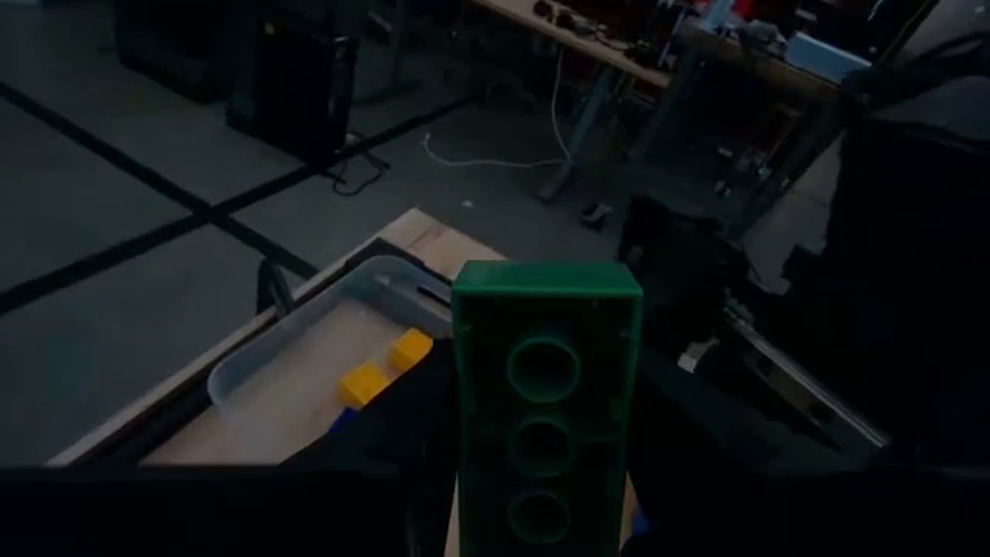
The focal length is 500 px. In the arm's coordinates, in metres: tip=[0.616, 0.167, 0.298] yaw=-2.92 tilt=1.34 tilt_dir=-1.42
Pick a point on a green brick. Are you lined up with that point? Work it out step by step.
Green brick: at (548, 316)
Spot straight below the gripper: (544, 370)
Error right in the picture ~ -0.009 m
Error up in the picture ~ -0.013 m, ignoring height (the point only appears above the landing spot because of the viewpoint)
Picture right, in the arm's axes = (cos(yaw), sin(yaw)) = (cos(-2.92), sin(-2.92)) = (-0.976, -0.220)
Picture up, in the arm's axes = (-sin(yaw), cos(yaw)) = (0.220, -0.976)
Move = error right * picture right + error up * picture up = -0.009 * (-0.976, -0.220) + (-0.013) * (0.220, -0.976) = (0.006, 0.015) m
Target = tip + move = (0.616, 0.167) + (0.006, 0.015) = (0.622, 0.182) m
Length of the move = sqrt(0.006**2 + 0.015**2) = 0.016 m
Lined up (within 0.02 m)? 0.016 < 0.02, so yes
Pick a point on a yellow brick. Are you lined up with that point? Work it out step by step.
Yellow brick: at (362, 384)
Spot straight below the gripper: (544, 370)
Error right in the picture ~ -0.049 m
Error up in the picture ~ 0.204 m, ignoring height (the point only appears below the landing spot because of the viewpoint)
Picture right, in the arm's axes = (cos(yaw), sin(yaw)) = (cos(-2.92), sin(-2.92)) = (-0.976, -0.220)
Picture up, in the arm's axes = (-sin(yaw), cos(yaw)) = (0.220, -0.976)
Move = error right * picture right + error up * picture up = -0.049 * (-0.976, -0.220) + 0.204 * (0.220, -0.976) = (0.093, -0.188) m
Target = tip + move = (0.616, 0.167) + (0.093, -0.188) = (0.709, -0.021) m
Length of the move = sqrt(0.093**2 + (-0.188)**2) = 0.210 m
Lined up (within 0.02 m)? 0.210 >= 0.02, so no
